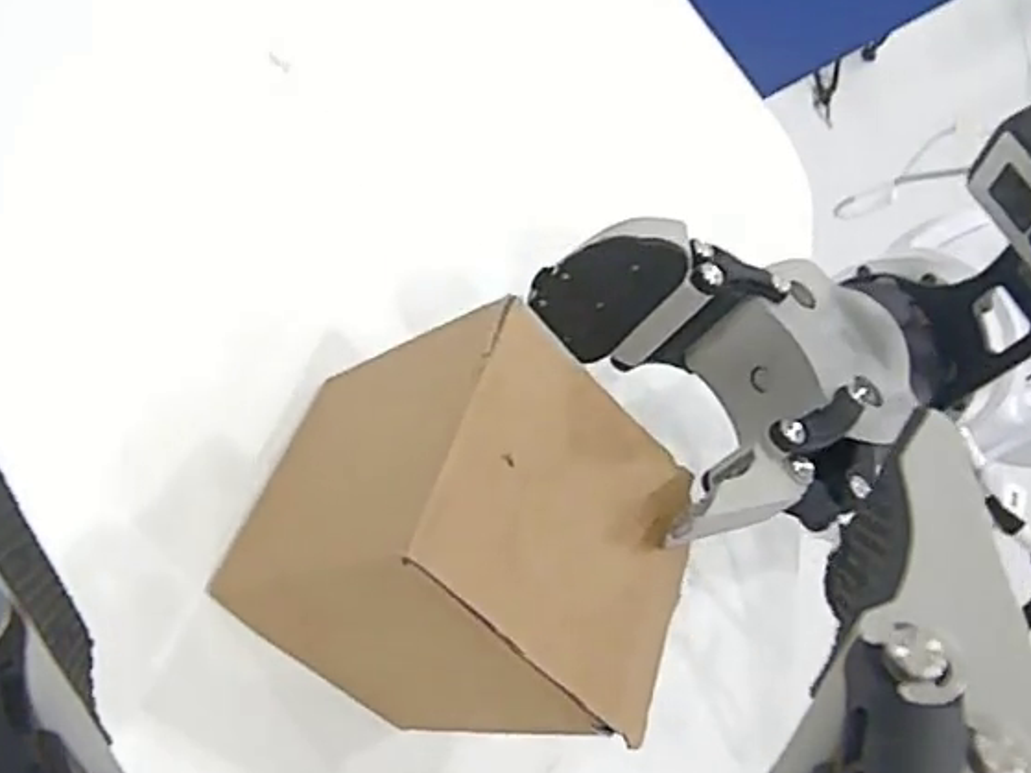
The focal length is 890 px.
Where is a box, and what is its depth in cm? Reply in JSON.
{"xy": [454, 541], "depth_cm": 19.4}
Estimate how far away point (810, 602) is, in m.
0.46
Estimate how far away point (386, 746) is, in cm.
26.5
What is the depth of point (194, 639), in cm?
23.4
